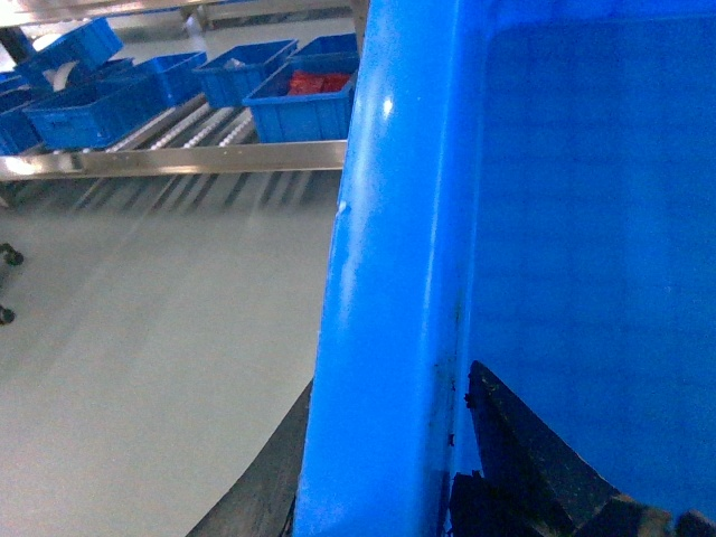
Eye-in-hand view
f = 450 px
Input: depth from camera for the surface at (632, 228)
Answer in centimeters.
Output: 21.2cm
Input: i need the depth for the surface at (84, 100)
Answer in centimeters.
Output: 192.8cm
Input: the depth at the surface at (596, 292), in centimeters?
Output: 20.7cm
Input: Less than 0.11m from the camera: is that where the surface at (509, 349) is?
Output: no
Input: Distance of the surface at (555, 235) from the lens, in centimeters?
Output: 21.8cm
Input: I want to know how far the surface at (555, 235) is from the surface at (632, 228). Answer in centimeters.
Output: 3.5cm
